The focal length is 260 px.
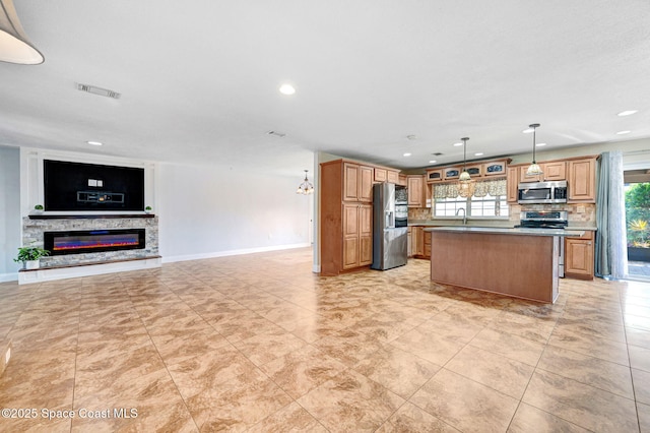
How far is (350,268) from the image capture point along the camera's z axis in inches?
220

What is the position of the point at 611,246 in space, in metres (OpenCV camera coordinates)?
(5.38, 0.56, 4.89)

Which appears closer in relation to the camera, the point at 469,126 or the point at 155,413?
the point at 155,413

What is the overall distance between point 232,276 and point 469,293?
4.30m

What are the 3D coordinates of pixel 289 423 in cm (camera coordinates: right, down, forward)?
(-21, 124, 156)

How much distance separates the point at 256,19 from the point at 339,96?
1.33 meters

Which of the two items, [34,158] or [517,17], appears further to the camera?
[34,158]

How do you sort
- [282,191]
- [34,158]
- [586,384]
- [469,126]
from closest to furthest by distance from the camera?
[586,384] → [469,126] → [34,158] → [282,191]

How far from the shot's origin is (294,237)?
975 cm

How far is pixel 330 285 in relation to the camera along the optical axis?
462 cm

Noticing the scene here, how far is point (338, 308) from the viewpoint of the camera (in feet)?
11.3

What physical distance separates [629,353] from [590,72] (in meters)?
2.57

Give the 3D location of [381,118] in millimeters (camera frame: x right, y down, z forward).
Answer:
(788, -1370, 3645)

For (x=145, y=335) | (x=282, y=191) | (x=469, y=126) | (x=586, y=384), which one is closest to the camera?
(x=586, y=384)

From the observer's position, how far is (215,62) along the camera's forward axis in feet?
7.40

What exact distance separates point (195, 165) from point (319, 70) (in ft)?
19.2

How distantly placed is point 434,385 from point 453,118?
10.7ft

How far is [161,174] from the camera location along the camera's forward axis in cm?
676

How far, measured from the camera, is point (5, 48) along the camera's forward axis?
130 cm

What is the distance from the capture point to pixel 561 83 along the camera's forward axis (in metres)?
2.62

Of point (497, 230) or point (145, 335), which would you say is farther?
point (497, 230)

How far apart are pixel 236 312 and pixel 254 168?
5081 mm

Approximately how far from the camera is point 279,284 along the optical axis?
185 inches
